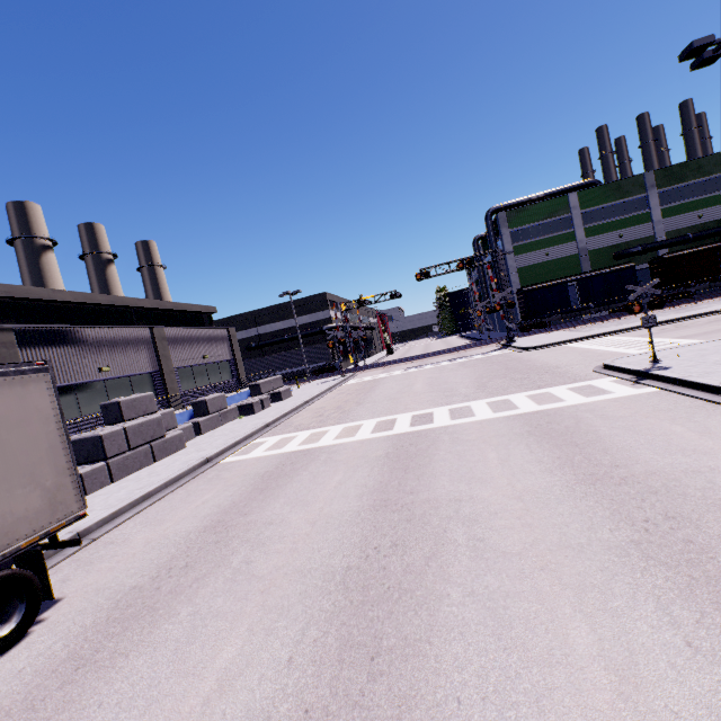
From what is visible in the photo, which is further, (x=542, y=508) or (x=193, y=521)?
(x=193, y=521)

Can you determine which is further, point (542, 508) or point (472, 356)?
point (472, 356)

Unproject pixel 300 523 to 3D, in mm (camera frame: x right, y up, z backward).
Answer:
(-1173, -3168, -7016)

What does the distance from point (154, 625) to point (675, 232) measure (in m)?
55.7

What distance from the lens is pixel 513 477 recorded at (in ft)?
22.9

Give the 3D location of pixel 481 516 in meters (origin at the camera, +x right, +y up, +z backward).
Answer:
(1.96, -2.53, -5.84)

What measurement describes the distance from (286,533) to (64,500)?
380cm

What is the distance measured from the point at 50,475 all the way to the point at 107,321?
26191 millimetres

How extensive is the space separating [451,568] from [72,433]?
673 inches

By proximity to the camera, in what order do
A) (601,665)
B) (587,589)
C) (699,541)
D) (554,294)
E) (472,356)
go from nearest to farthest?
(601,665) → (587,589) → (699,541) → (472,356) → (554,294)

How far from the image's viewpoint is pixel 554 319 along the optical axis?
39.4m

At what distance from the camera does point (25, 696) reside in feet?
13.7

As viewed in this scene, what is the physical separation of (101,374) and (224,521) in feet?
44.2

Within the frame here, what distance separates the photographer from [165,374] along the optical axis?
20.9m

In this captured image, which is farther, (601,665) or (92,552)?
(92,552)

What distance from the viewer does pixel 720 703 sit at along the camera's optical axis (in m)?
2.64

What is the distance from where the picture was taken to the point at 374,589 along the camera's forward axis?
15.3 ft

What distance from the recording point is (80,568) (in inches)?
282

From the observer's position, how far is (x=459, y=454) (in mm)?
8812

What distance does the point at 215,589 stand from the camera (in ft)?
17.9

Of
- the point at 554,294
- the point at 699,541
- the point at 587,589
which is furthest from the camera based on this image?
the point at 554,294

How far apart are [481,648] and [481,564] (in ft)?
4.13

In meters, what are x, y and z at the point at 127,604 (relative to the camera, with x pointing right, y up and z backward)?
(-3.59, -3.77, -5.57)
